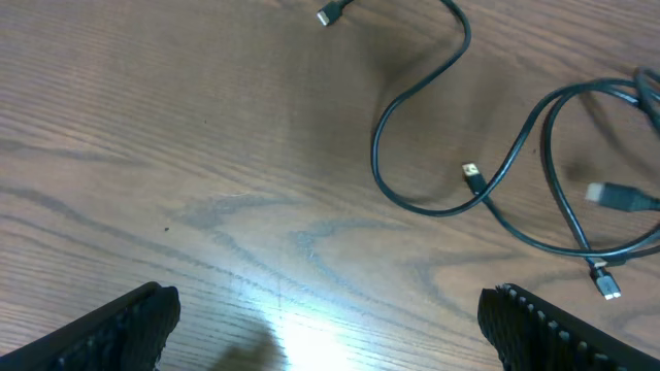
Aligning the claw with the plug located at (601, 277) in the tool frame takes 26 cm to the right and 15 cm down.
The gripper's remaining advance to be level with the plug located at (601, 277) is 17 cm.
